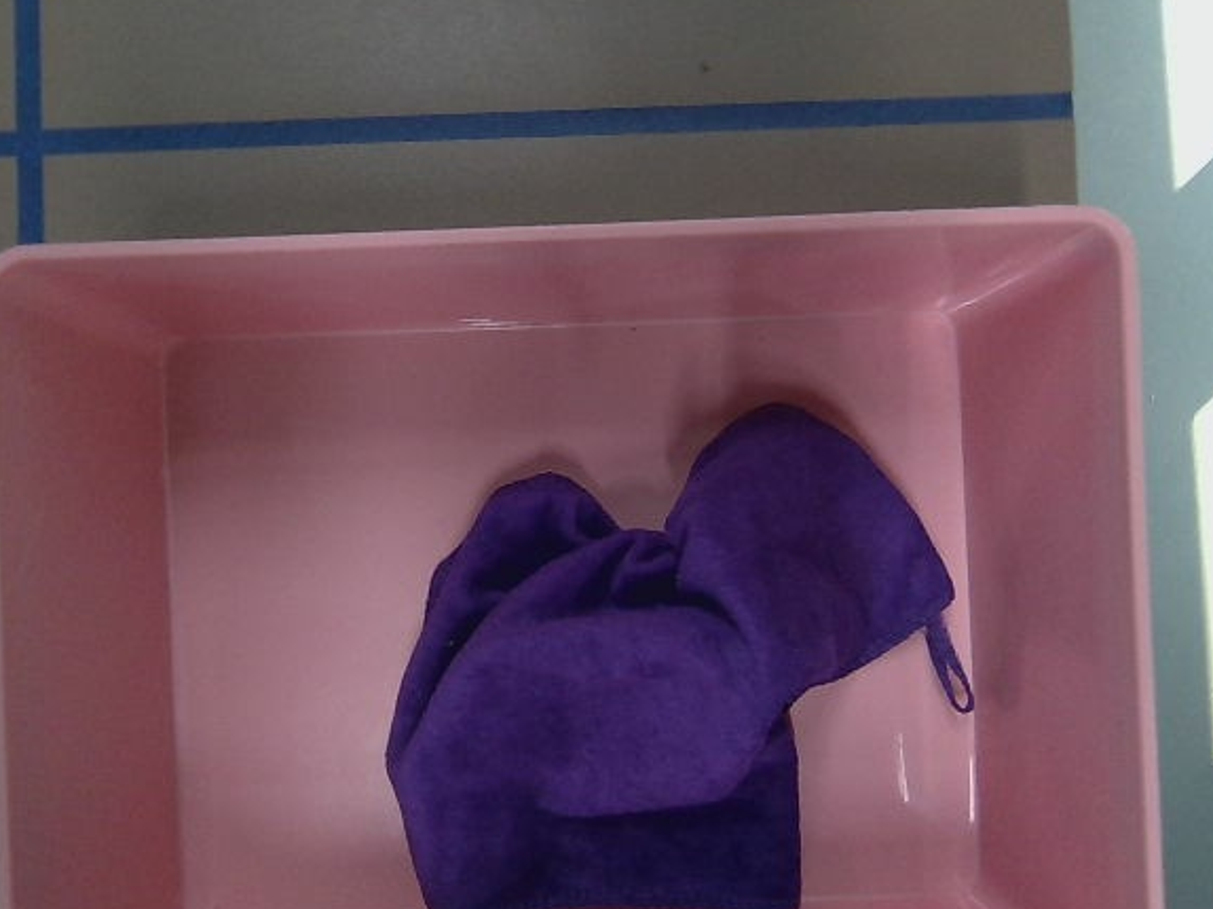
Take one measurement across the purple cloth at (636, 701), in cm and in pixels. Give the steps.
Actual span: about 20.7 cm
Opposite edges: (392, 775), (943, 610)
Apparent span = sqrt((943 - 392)^2 + (775 - 610)^2) = 575 px
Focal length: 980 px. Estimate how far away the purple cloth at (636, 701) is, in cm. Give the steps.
Distance = focal length * actual span / apparent span = 980 * 20.7 / 575 = 35.3 cm
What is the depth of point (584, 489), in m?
0.355
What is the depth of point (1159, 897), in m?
0.267
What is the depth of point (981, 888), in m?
0.365
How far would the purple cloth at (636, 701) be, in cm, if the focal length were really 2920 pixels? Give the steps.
Distance = focal length * actual span / apparent span = 2920 * 20.7 / 575 = 105.1 cm
